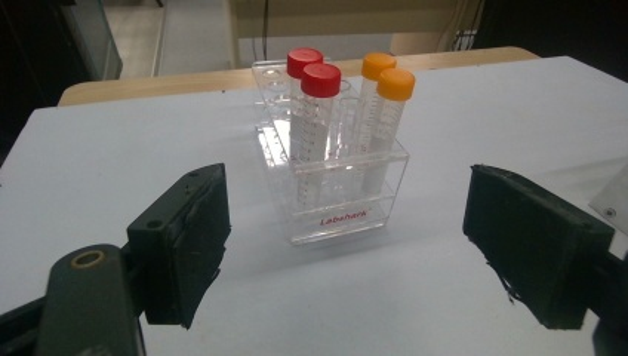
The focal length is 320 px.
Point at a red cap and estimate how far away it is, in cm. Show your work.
Location: (322, 73)
Edges: (301, 80), (339, 80)
Size in the image = 339 - 301 = 38 px
Actual size ≈ 2.0 cm
Depth = focal length × actual size / size in the image = 320 × 2.0 / 38 = 16.8 cm
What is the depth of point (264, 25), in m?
1.440
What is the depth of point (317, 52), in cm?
18.8
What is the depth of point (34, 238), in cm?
23.0
